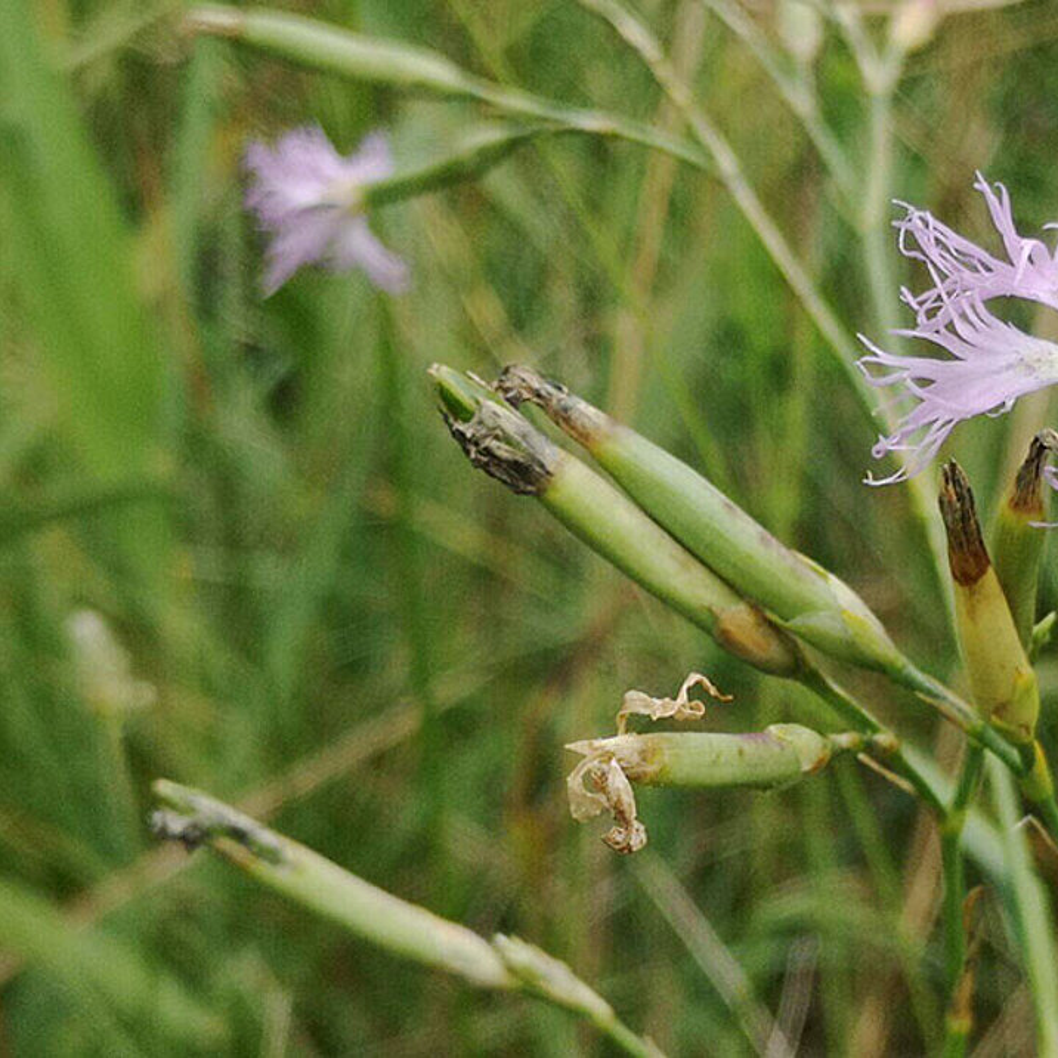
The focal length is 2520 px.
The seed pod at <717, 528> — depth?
174 millimeters

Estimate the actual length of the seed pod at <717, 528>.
34 millimeters

